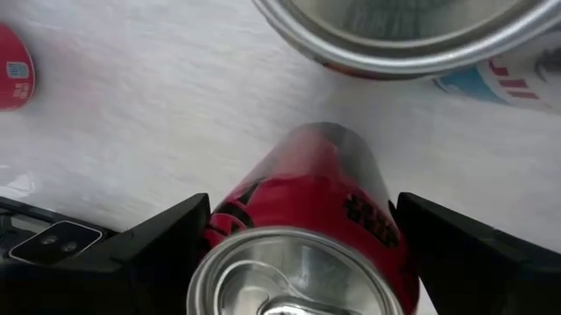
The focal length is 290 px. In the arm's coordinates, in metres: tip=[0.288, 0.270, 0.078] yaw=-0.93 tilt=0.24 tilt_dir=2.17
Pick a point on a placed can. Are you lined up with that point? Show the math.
Placed can: at (16, 65)
Going straight down, the gripper lands at: (307, 206)
Error right in the image ≈ -0.209 m
Error up in the image ≈ 0.047 m
Image right, in the arm's axes = (cos(yaw), sin(yaw)) = (cos(-0.93), sin(-0.93)) = (0.598, -0.802)
Image up, in the arm's axes = (-sin(yaw), cos(yaw)) = (0.802, 0.598)
Move = error right × image right + error up × image up = -0.209 × (0.598, -0.802) + 0.047 × (0.802, 0.598) = (-0.087, 0.196) m
New position = tip + move = (0.288, 0.270) + (-0.087, 0.196) = (0.201, 0.466) m
Distance to move = √((-0.087)² + 0.196²) = 0.214 m
Lined up (within 0.02 m)? 0.214 ≥ 0.02, so no
